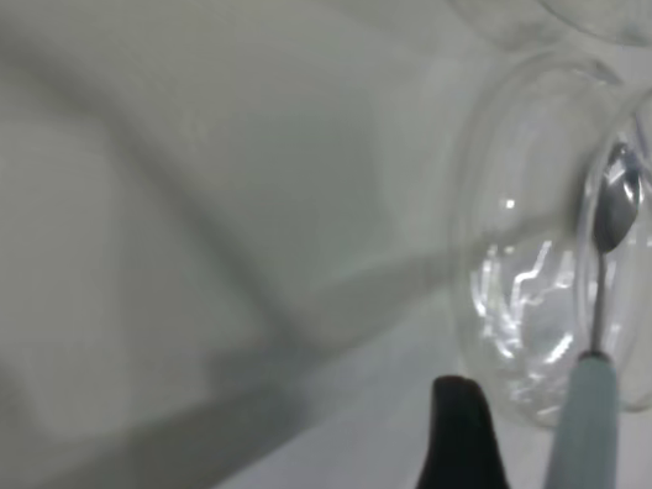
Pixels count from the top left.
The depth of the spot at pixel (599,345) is 217 mm.
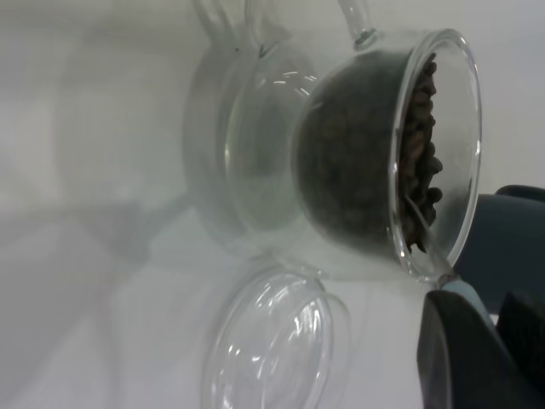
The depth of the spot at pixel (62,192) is 159 mm.
